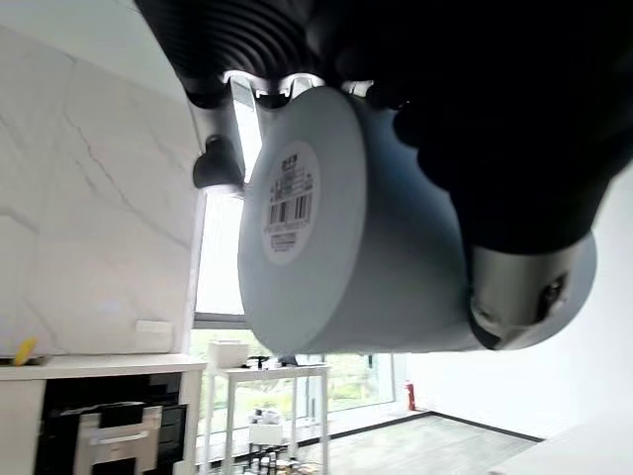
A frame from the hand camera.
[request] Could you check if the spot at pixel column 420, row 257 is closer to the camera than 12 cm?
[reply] Yes.
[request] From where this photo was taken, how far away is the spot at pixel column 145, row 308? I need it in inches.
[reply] ~61.5 in.
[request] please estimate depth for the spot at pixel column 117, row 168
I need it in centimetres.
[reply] ~148.9 cm.
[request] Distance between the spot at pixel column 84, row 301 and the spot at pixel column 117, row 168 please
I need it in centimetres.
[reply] ~64.1 cm.
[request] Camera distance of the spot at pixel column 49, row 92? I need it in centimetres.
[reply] ~135.2 cm.
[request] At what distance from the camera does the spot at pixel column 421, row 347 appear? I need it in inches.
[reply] ~3.6 in.
